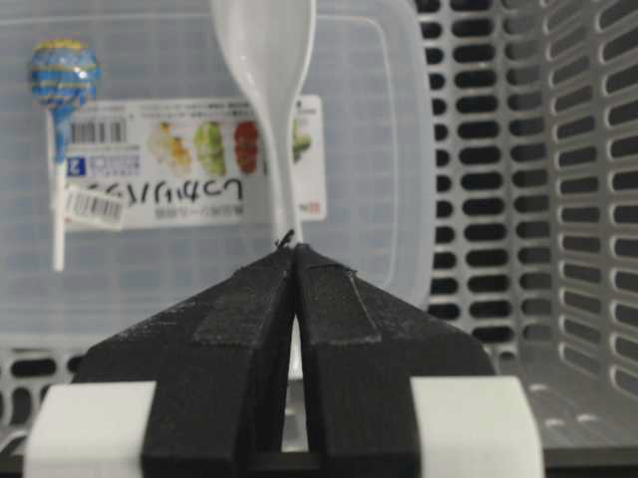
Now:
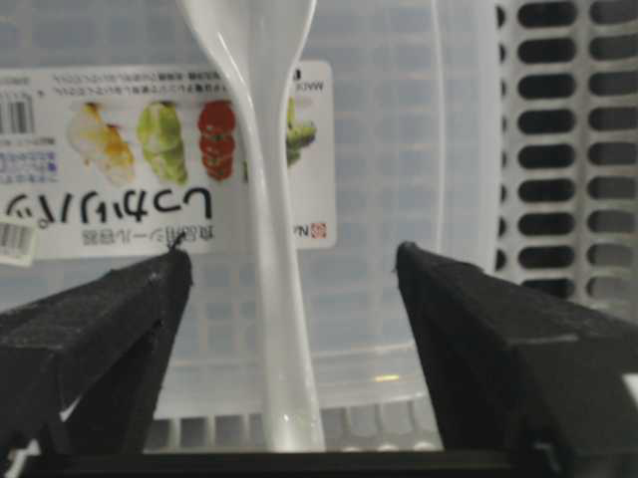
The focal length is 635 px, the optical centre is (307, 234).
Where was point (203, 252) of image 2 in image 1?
[236, 223]
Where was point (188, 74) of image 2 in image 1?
[228, 104]
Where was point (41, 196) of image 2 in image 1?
[128, 185]
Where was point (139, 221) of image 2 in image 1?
[193, 201]
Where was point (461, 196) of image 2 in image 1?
[410, 184]
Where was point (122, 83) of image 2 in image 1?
[184, 110]
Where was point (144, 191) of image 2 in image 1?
[197, 181]
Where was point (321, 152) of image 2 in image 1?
[315, 155]
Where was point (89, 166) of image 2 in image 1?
[161, 164]
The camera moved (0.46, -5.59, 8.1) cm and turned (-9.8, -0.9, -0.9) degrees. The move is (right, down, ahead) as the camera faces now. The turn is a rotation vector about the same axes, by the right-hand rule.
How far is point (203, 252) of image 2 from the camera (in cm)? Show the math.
Same point in image 1: (236, 223)
Lens distortion: small
Corrected for the turn = (236, 223) rotated by (9.8, 0.9, 0.9) degrees = (246, 112)
Parallax in y = 112 - 252 = -140 px
Pixels from centre = 112 - 234 = -122 px
Depth = (focal length × move down - pixels from centre × move ahead) / parallax = (635 × (-5.59) - (-122) × 8.1) / (-140) = (-3549.65 - (-988.2)) / (-140) = -2561.45 / (-140) = 18.3 cm
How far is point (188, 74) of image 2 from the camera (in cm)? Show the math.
Same point in image 1: (228, 104)
Lens distortion: small
Corrected for the turn = (228, 104) rotated by (9.8, 0.9, 0.9) degrees = (237, -15)
Parallax in y = -15 - 74 = -89 px
Pixels from centre = -15 - 234 = -249 px
Depth = (focal length × move down - pixels from centre × move ahead) / parallax = (635 × (-5.59) - (-249) × 8.1) / (-89) = (-3549.65 - (-2016.9)) / (-89) = -1532.75 / (-89) = 17.2 cm
